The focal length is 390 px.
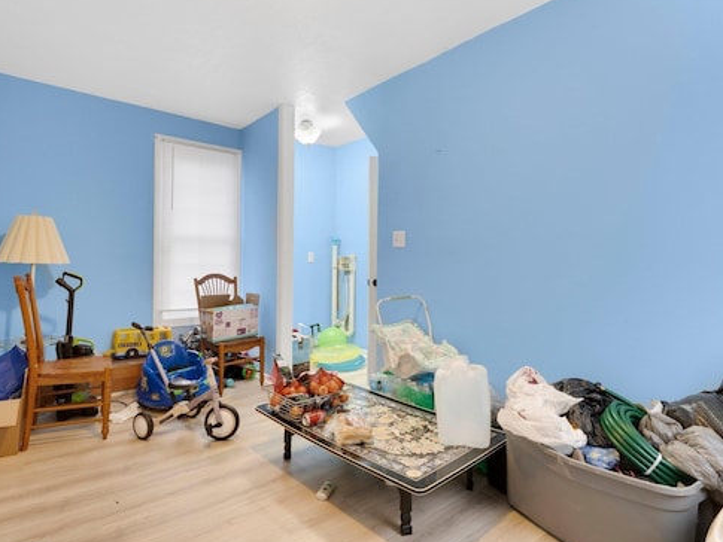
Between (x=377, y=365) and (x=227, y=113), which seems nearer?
(x=377, y=365)

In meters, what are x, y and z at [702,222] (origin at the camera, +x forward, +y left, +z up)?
(1.73, -1.45, 0.21)

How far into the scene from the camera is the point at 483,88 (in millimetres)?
2466

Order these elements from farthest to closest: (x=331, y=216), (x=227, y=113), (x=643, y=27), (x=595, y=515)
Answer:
(x=331, y=216) → (x=227, y=113) → (x=643, y=27) → (x=595, y=515)

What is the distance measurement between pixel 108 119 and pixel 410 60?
108 inches

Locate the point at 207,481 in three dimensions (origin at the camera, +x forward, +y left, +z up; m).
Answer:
(2.03, 0.81, -1.11)

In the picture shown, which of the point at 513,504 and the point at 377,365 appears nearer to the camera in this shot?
the point at 513,504

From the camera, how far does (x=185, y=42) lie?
251 cm

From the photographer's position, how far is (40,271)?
3.11 metres

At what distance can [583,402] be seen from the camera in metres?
1.81

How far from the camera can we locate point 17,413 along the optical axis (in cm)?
218

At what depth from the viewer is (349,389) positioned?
2.55m

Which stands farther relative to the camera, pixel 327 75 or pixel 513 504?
pixel 327 75

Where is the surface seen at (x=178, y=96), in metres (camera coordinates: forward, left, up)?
(3.35, 1.66, 1.58)

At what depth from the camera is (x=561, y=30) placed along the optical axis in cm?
213

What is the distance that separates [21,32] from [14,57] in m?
0.44

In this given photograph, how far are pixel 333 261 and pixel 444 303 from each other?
97.6 inches

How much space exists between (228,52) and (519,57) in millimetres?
1930

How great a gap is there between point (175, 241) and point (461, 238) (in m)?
2.85

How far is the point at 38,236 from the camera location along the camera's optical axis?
2731mm

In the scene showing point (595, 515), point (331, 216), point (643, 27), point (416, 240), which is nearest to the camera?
point (595, 515)

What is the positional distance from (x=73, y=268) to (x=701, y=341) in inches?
168

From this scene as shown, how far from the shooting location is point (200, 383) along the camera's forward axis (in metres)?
2.87
